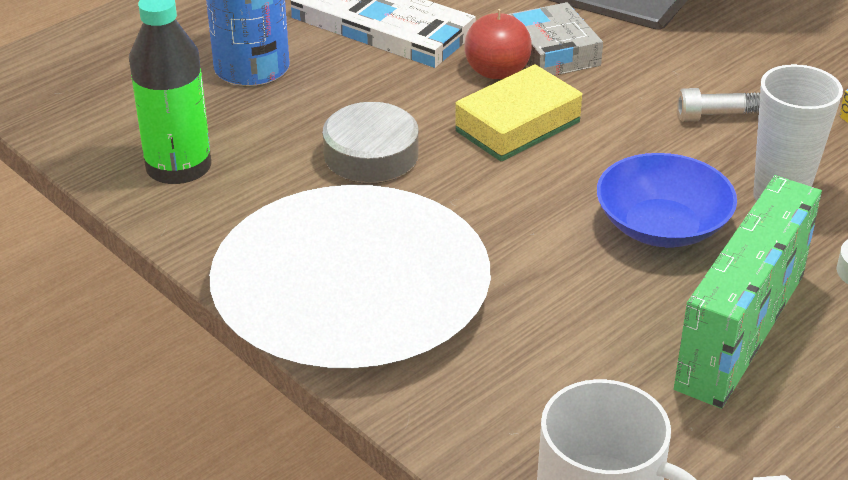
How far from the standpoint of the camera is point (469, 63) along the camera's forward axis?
1.39 metres

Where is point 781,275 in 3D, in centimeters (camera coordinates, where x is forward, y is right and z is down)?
(108.6, 26.9, 2.7)

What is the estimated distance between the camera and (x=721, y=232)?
121.6cm

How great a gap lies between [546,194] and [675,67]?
24.8 centimetres

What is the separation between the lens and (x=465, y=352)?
1.10 m

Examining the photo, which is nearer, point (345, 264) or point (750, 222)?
point (750, 222)

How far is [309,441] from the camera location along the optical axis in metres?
1.95

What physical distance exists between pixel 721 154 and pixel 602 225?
156mm

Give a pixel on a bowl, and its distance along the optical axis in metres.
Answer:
[666,199], 1.245 metres

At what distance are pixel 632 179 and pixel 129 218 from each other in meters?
0.43

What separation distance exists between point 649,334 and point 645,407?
159mm

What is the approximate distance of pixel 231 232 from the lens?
1.18 m

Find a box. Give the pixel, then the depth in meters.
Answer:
(560, 39), 1.402 meters

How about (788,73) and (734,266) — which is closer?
(734,266)

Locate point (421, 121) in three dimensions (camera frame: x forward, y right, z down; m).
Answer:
(1.344, -0.002, -0.111)

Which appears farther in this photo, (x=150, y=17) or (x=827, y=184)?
(x=827, y=184)

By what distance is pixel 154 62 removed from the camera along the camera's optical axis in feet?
3.92

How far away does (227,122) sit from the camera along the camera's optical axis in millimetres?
1343

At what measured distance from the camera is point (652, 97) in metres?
1.38
